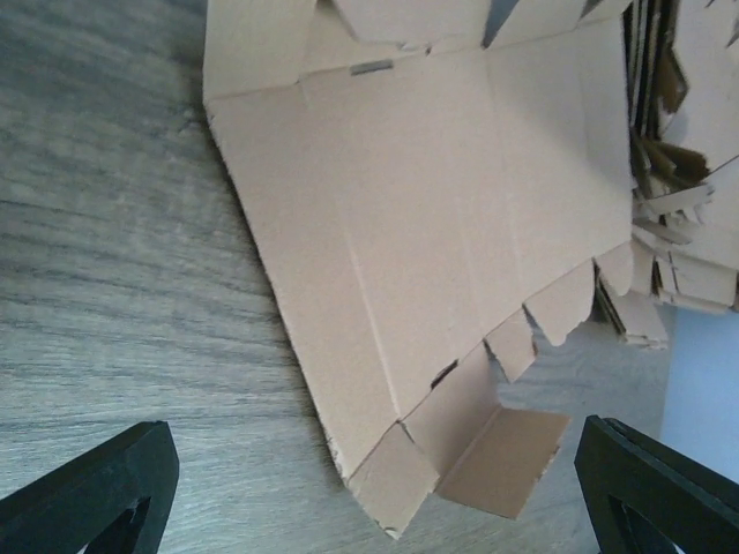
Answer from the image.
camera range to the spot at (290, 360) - 199 mm
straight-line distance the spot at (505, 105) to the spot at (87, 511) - 309 mm
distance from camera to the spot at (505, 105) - 302 mm
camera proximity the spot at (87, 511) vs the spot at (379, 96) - the spot at (87, 511)
